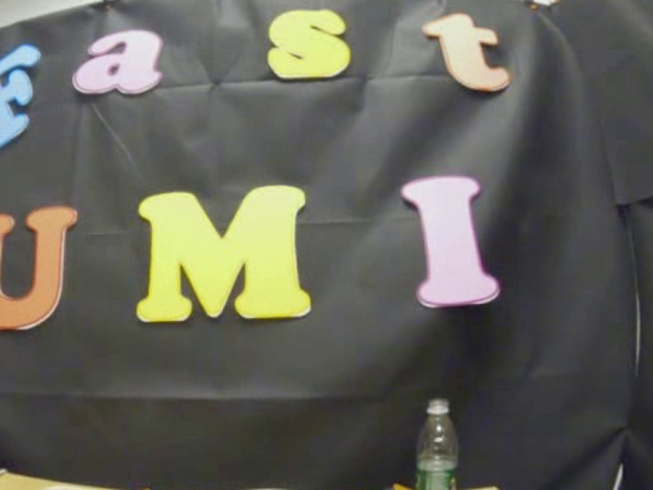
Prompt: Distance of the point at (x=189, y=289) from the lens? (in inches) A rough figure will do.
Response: 34

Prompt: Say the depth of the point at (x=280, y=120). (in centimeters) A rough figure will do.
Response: 98

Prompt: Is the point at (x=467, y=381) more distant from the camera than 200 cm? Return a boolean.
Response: false

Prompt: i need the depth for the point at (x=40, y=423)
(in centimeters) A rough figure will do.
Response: 73

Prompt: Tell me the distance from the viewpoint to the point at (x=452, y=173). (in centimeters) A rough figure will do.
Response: 93

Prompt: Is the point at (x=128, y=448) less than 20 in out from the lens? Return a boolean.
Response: false

